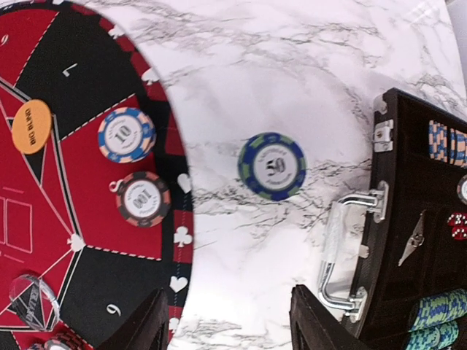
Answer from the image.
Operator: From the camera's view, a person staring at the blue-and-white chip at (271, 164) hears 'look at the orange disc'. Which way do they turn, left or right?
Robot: left
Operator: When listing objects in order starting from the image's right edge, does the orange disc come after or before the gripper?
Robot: after
